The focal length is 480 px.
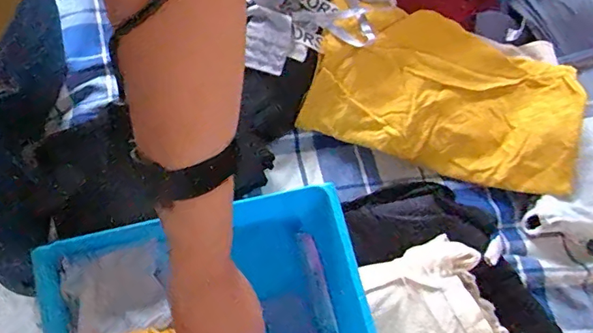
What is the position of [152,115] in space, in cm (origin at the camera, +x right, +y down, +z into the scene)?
(-8.9, -3.2, 29.0)

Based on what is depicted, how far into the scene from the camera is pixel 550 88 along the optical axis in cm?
64.5

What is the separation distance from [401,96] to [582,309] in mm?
324

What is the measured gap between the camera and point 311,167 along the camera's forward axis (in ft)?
2.050

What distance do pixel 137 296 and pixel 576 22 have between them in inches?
27.42

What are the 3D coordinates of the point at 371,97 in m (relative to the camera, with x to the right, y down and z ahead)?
(0.089, -0.085, 0.612)

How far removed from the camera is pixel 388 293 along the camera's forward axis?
512 mm

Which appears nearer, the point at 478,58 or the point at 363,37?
the point at 363,37

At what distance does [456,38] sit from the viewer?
663mm

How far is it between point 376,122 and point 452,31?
17.0 cm

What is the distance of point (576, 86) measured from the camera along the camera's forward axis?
636 millimetres

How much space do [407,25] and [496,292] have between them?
0.339 m

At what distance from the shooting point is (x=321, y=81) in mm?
603

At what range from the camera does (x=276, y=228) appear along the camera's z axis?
1.835 feet

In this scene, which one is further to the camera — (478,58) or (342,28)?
(478,58)

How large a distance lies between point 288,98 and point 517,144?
0.289m

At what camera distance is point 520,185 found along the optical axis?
635 mm

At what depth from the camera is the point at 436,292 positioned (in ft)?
1.650

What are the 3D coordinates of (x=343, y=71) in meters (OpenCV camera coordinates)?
(0.055, -0.117, 0.606)

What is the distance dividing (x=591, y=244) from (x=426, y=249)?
278mm
